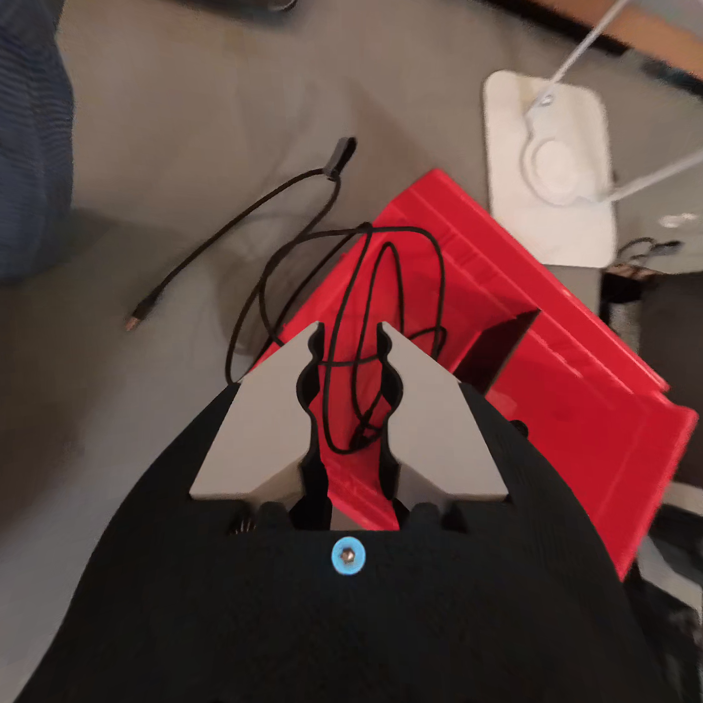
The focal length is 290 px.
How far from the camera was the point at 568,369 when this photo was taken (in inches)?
10.89

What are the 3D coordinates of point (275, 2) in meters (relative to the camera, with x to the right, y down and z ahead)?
(-0.072, -0.332, 0.280)

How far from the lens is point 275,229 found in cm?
27.8

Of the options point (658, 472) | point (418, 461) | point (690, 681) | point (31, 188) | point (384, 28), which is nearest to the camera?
point (418, 461)

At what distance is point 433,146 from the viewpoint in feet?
1.050

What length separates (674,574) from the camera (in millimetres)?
347

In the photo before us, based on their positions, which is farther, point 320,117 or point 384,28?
point 384,28

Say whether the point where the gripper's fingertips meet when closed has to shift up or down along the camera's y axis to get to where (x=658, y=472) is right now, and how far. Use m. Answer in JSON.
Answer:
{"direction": "down", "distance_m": 0.107}

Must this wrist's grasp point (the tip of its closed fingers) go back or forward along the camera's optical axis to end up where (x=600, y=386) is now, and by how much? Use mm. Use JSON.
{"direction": "forward", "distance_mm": 115}

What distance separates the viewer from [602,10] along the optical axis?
343 millimetres

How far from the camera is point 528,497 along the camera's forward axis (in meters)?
0.063

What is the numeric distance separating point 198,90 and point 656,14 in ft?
1.710

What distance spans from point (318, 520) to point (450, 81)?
478 millimetres

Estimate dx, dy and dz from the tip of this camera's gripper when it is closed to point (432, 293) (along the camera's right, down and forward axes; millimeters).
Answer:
(83, -45, 150)

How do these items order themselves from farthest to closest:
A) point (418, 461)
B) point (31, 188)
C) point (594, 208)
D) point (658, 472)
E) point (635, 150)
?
1. point (635, 150)
2. point (594, 208)
3. point (658, 472)
4. point (31, 188)
5. point (418, 461)

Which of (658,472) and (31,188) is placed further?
(658,472)

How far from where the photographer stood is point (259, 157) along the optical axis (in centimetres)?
27.9

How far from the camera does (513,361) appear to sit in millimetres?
310

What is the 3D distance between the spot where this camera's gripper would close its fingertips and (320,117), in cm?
26.3

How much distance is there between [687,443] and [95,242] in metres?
0.637

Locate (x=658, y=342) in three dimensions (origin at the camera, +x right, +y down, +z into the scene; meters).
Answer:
(0.387, -0.011, 0.372)

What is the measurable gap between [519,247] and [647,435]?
190mm

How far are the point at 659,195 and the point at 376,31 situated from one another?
407 millimetres

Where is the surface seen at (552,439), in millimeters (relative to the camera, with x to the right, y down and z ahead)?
(206, 90, 302)

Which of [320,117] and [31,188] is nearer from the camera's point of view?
[31,188]

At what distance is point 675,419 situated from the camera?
0.234 metres
